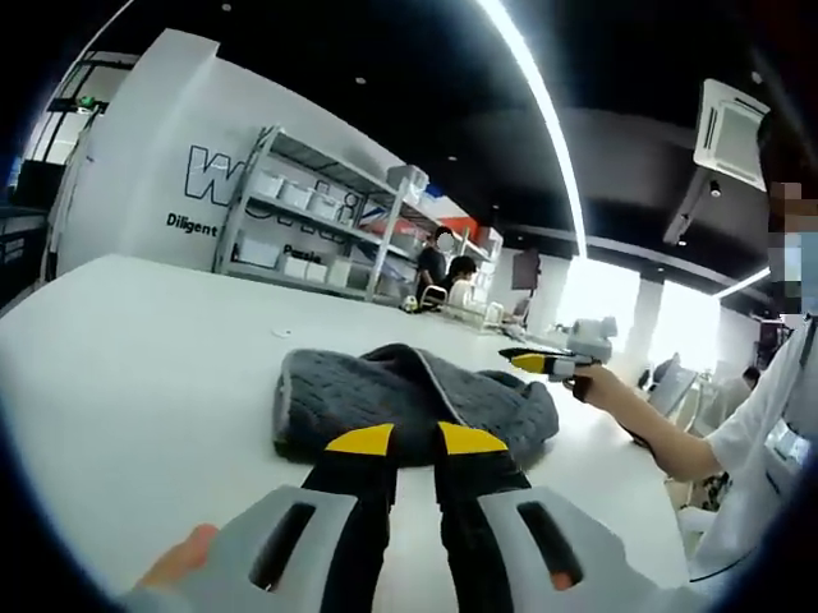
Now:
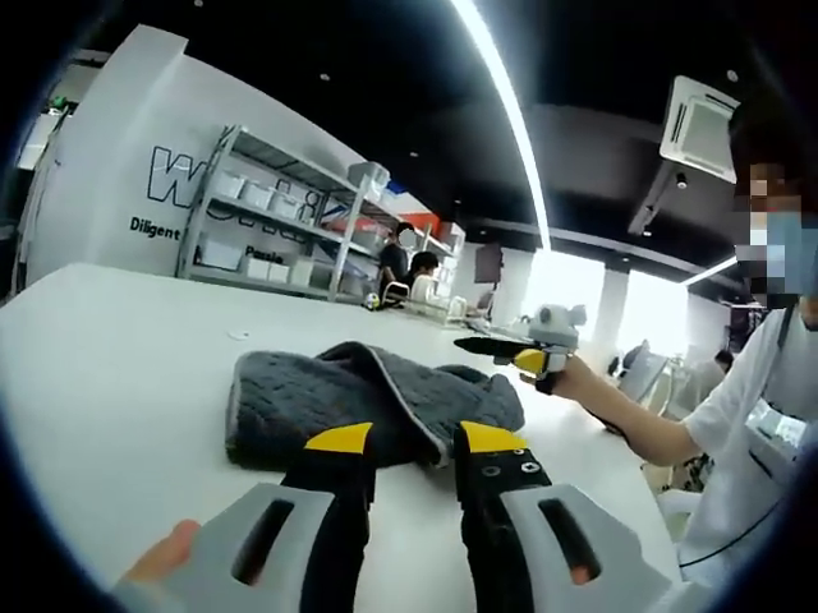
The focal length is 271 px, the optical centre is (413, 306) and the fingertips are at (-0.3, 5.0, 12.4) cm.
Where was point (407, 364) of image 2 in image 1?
[451, 368]
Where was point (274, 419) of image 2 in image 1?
[324, 416]
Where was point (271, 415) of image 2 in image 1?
[322, 412]
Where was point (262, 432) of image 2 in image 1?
[314, 428]
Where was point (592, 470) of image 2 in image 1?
[616, 482]
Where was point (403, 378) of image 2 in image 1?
[448, 381]
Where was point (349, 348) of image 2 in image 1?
[394, 349]
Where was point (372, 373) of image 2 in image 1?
[418, 375]
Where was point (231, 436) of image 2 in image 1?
[282, 430]
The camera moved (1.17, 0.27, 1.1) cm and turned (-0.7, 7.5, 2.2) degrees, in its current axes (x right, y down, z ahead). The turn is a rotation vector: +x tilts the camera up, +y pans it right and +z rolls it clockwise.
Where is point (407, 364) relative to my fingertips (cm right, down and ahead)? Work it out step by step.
Match in image 1: (451, 368)
Lens distortion: too large to triangulate
Depth by eye ≈ 26.8 cm
Right of the camera ≈ -0.6 cm
Down from the camera ≈ 5.9 cm
From the fingertips = (right, down, depth) − fingertips = (-0.6, 5.9, 26.8) − (-0.3, 5.0, 12.4) = (-0.3, 0.9, 14.4) cm
Between the fingers? no
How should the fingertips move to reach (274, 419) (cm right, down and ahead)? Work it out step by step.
Match in image 1: (324, 416)
Lens distortion: too large to triangulate
Depth by eye ≈ 15.5 cm
Right of the camera ≈ -9.5 cm
Down from the camera ≈ 7.7 cm
From the fingertips = (right, down, depth) − fingertips = (-9.5, 7.7, 15.5) − (-0.3, 5.0, 12.4) = (-9.2, 2.7, 3.1) cm
Between the fingers? no
